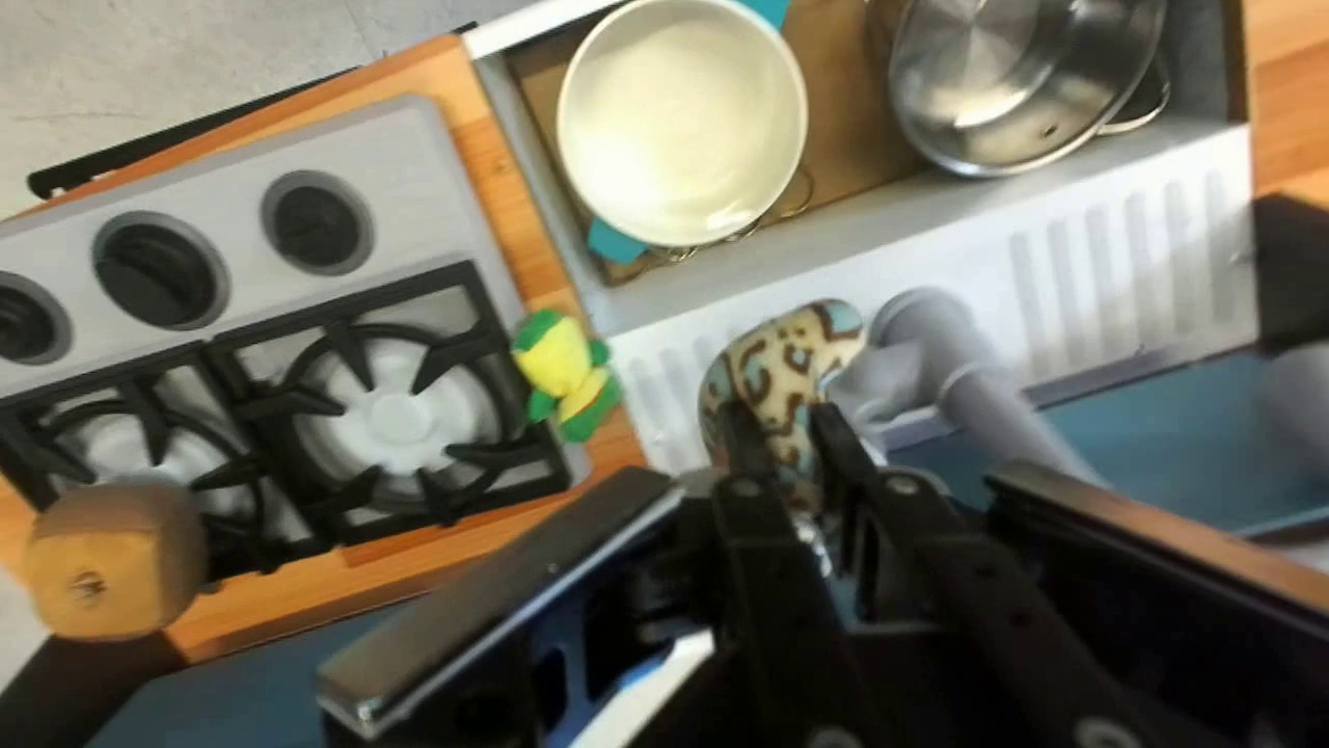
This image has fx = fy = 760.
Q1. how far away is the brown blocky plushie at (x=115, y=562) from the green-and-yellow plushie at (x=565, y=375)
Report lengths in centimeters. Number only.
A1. 22.1

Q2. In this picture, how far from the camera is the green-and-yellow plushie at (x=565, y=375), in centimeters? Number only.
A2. 37.2

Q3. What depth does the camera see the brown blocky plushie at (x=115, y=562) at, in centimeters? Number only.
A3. 34.9

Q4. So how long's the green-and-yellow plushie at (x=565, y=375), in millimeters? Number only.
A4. 69

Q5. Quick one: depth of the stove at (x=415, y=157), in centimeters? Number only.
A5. 32.9

